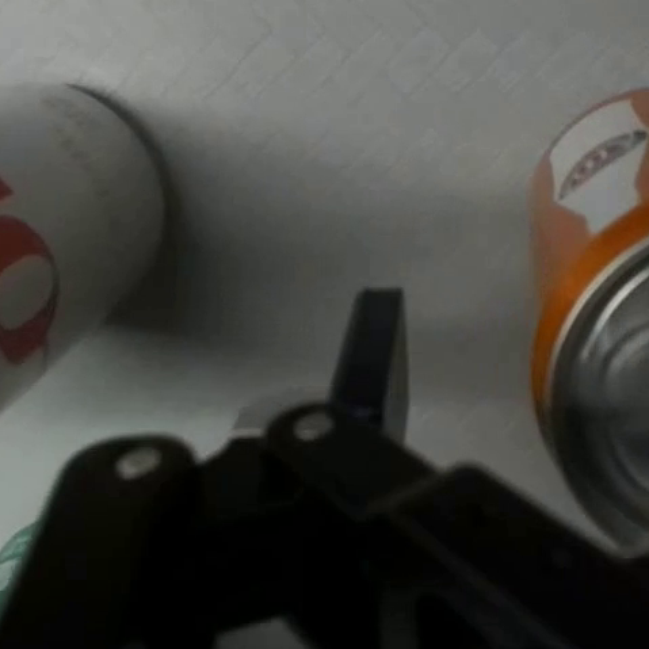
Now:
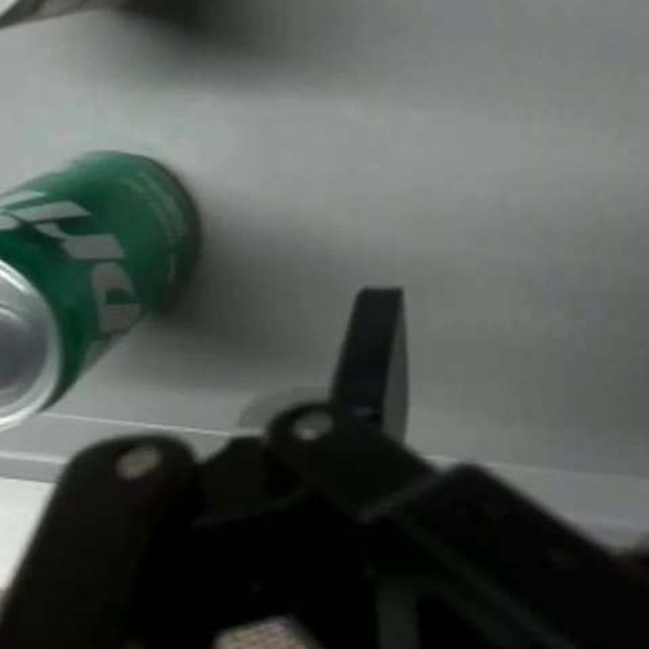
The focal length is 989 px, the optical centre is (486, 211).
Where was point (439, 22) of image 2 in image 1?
[518, 291]
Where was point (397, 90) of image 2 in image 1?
[467, 384]
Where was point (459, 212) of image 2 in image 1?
hidden
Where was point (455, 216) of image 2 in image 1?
hidden
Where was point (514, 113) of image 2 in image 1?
hidden
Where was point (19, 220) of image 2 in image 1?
out of view
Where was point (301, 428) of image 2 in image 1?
on the gripper
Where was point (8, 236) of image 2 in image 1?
out of view
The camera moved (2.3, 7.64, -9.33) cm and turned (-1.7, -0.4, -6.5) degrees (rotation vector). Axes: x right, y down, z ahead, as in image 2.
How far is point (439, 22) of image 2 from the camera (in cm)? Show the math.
Same point in image 1: (518, 291)
Lens distortion: small
Corrected for the turn = (518, 291) rotated by (1.7, 0.4, 6.5) degrees = (517, 265)
Shift in y = 265 - 22 = 243 px
Pixels from centre = 265 - 211 = 54 px
Depth = (focal length · move down - pixels from centre · move ahead) / shift = (989 · 7.64 - 54 · (-9.33)) / 243 = (7555.96 - (-503.82)) / 243 = 8059.78 / 243 = 33.2 cm
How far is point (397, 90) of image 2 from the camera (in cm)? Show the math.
Same point in image 1: (467, 384)
Lens distortion: small
Corrected for the turn = (467, 384) rotated by (1.7, 0.4, 6.5) degrees = (456, 351)
Shift in y = 351 - 90 = 261 px
Pixels from centre = 351 - 211 = 140 px
Depth = (focal length · move down - pixels from centre · move ahead) / shift = (989 · 7.64 - 140 · (-9.33)) / 261 = (7555.96 - (-1306.2)) / 261 = 8862.16 / 261 = 34.0 cm
